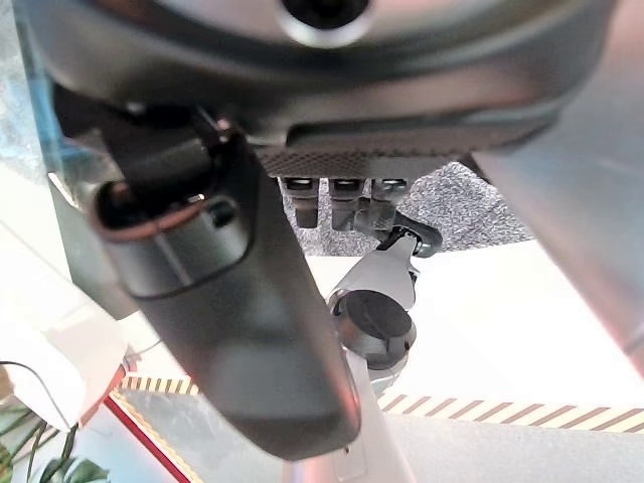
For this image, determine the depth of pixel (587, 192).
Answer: Looks like 0.062 m.
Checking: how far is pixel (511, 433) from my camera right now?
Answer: About 0.757 m from the camera.
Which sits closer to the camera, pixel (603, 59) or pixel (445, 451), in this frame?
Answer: pixel (603, 59)
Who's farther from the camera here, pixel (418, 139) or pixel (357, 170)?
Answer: I think pixel (357, 170).
